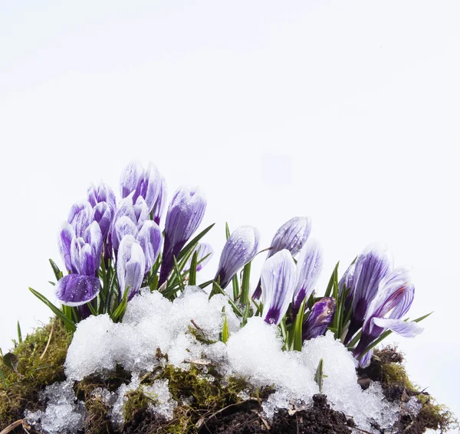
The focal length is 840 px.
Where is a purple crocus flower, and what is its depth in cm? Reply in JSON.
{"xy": [367, 282], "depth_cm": 41.6}
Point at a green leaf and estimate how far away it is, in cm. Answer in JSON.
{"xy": [387, 334], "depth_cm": 41.8}
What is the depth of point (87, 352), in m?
0.393
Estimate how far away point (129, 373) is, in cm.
39.7
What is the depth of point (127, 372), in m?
0.397
